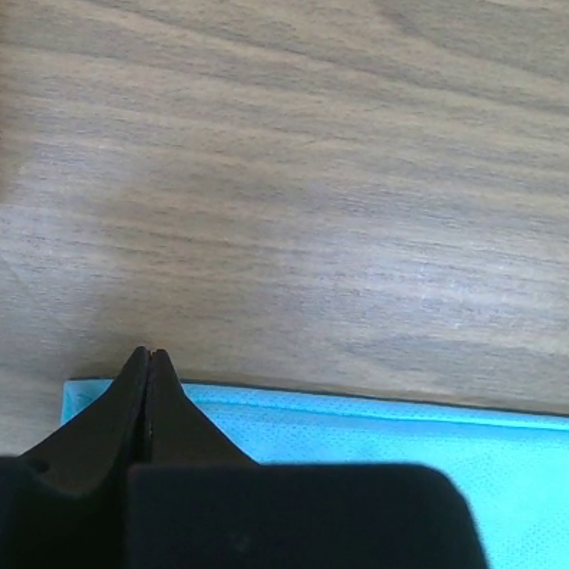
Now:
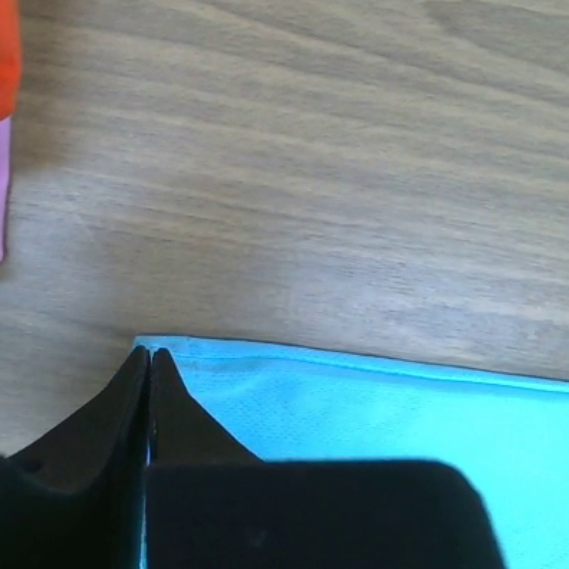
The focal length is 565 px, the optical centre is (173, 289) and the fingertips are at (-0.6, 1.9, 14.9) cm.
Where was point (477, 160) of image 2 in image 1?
[439, 173]
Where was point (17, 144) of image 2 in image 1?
out of view
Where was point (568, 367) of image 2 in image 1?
[546, 397]
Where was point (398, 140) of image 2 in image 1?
[349, 155]
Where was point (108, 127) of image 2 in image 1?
[26, 153]
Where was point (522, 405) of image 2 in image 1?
[491, 446]
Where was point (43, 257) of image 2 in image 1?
out of view
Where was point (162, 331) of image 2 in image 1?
[94, 374]
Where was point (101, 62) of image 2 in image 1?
[15, 82]
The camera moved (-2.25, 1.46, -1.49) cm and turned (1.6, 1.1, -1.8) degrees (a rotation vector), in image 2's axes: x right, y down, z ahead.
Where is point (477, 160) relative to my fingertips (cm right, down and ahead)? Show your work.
Match in image 1: (439, 173)
Lens distortion: small
Corrected for the turn = (439, 173) rotated by (-1.6, -1.1, 1.8) degrees = (428, 198)
Parallax in x = 428 − 477 = -49 px
Pixels from centre = 428 − 173 = 255 px
Depth = (focal length × move right − pixels from centre × move ahead) ÷ parallax = (565 × (-2.25) − 255 × (-1.49)) ÷ (-49) = (-1271.25 − (-379.95)) ÷ (-49) = -891.3 ÷ (-49) = 18.2 cm
Right of the camera = (x − centre x) × depth ÷ focal length = (477 − 173) × 18.2 ÷ 565 = 9.8 cm
Down from the camera = (y − centre y) × depth ÷ focal length = (160 − 289) × 18.2 ÷ 565 = -4.2 cm
Offset = (right, down, depth) − fingertips = (9.8, -4.2, 18.2) − (-0.6, 1.9, 14.9) = (10.4, -6.1, 3.3) cm
Is that point where the fingertips would close? no
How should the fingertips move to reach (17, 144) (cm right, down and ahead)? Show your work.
Match in image 1: out of view, so can't triangulate
Depth ≈ 16.6 cm
Right of the camera = (x − centre x) × depth ÷ focal length = (17 − 173) × 16.6 ÷ 565 = -4.6 cm
Down from the camera = (y − centre y) × depth ÷ focal length = (144 − 289) × 16.6 ÷ 565 = -4.3 cm
Offset = (right, down, depth) − fingertips = (-4.6, -4.3, 16.6) − (-0.6, 1.9, 14.9) = (-4.0, -6.2, 1.7) cm
Is that point where the fingertips would close? no
